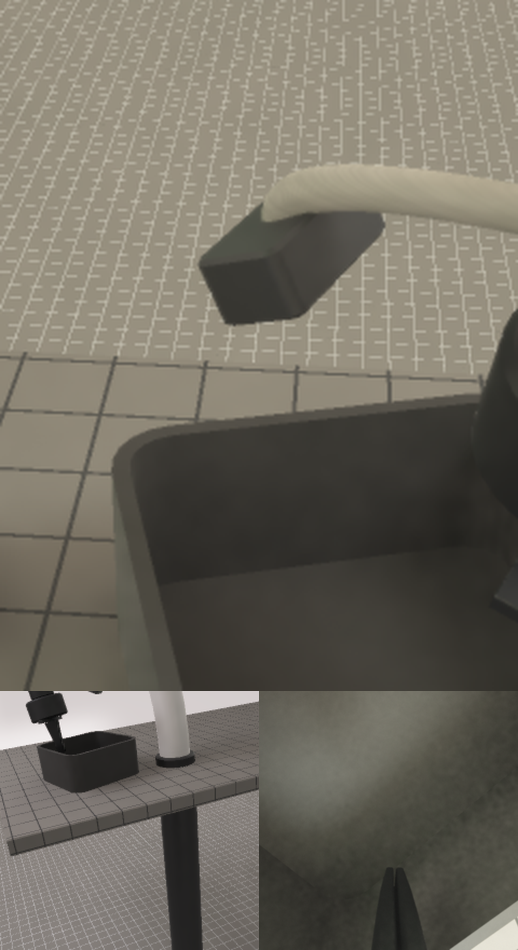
The bin at (x=354, y=803) is it farther from camera than point (x=484, y=874)? (yes/no)
yes

Point (x=375, y=715) is it farther from camera than point (x=477, y=803)? (yes/no)
no

Estimate the camera's range to point (x=400, y=741). (Unit: centimetres)
17.4

